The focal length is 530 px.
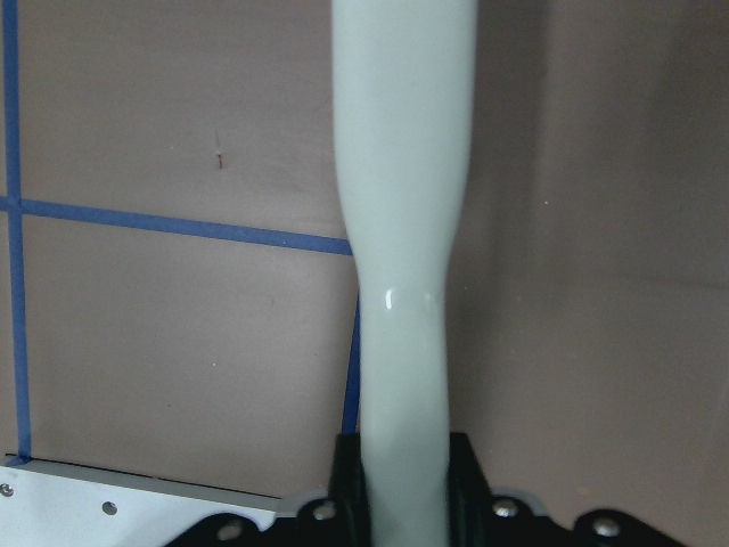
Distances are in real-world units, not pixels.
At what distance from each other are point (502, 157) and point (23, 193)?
31.4cm

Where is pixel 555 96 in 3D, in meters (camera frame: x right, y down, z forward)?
(0.110, -0.105, 0.309)

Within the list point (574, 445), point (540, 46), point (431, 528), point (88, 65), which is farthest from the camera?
point (574, 445)

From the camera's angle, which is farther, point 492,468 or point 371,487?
point 492,468

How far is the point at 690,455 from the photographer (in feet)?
1.147

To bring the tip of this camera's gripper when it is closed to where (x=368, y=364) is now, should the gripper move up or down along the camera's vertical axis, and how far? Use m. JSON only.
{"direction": "up", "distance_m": 0.032}

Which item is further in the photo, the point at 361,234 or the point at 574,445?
the point at 574,445

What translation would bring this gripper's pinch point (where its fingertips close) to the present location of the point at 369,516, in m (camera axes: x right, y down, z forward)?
(-0.012, 0.005, -0.024)

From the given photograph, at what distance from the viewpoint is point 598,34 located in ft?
0.985

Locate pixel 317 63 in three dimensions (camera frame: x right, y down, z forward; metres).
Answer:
(-0.030, -0.128, 0.318)

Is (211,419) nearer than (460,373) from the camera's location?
No

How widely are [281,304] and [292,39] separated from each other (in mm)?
165

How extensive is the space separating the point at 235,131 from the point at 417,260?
0.732ft

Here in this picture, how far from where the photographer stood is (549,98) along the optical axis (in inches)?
12.21

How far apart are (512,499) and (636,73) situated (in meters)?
0.279

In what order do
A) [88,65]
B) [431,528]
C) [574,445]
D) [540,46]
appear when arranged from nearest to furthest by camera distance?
1. [431,528]
2. [540,46]
3. [88,65]
4. [574,445]

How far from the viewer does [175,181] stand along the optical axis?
1.118ft

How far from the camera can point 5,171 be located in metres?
0.349

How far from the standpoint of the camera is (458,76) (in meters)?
0.148

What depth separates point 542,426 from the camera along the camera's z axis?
1.164ft

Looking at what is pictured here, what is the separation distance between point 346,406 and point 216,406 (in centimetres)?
9.3

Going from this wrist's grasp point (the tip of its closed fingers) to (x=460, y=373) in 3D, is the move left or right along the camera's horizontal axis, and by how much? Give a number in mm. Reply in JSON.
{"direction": "right", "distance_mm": 50}

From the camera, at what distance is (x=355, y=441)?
148 mm

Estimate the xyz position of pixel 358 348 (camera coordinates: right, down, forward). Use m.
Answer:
(-0.006, 0.049, 0.355)

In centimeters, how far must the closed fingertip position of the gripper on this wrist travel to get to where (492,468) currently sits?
23.0

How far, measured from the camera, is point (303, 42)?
0.316 m

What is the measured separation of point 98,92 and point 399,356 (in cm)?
29.3
